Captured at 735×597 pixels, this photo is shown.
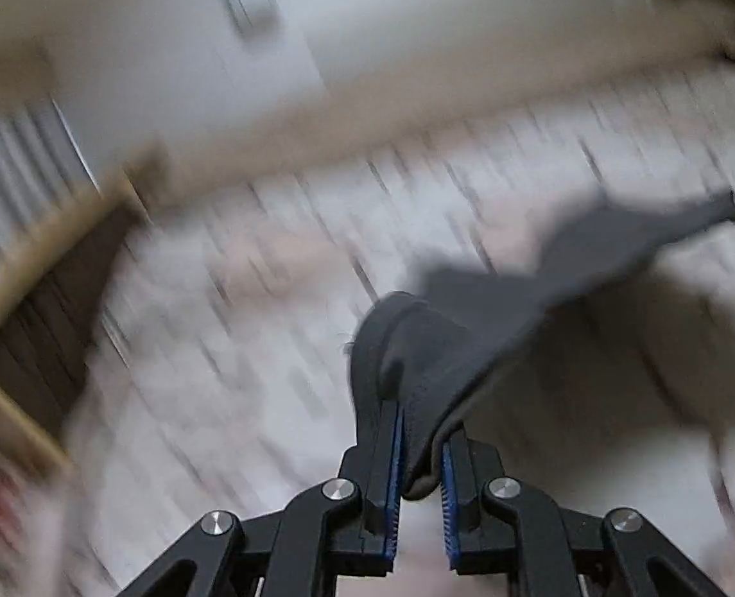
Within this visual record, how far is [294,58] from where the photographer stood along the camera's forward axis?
1052 millimetres

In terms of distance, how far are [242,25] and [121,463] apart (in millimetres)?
1188

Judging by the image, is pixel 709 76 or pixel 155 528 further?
pixel 709 76

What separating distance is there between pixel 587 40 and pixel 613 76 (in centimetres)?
18.4

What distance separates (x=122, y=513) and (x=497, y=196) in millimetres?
747

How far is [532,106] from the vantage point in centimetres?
90.1

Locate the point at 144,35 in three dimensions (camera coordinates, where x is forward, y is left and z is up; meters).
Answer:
(0.905, 0.752, 0.841)

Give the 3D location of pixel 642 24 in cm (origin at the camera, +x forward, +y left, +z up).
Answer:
(87.5, -92.6, 99.9)

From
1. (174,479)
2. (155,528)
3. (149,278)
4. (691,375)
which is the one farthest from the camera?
(149,278)

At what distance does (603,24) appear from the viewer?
0.96 metres

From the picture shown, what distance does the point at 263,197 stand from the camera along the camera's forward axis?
91.3 centimetres

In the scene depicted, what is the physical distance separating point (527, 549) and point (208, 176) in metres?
1.00

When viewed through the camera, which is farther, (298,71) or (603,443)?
(298,71)

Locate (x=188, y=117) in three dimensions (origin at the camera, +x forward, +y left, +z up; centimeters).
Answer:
(109.5, 60.1, 58.5)

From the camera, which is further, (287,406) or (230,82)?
(230,82)

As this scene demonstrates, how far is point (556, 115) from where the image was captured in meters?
0.87

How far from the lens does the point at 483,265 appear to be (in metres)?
0.51

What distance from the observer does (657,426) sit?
0.795 ft

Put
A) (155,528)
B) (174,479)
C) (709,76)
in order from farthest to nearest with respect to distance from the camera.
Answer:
(709,76) → (174,479) → (155,528)

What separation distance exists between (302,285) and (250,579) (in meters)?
0.58

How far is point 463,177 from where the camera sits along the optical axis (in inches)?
29.79

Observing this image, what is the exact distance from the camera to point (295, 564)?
5.5 centimetres

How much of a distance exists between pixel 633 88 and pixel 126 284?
4.734 ft
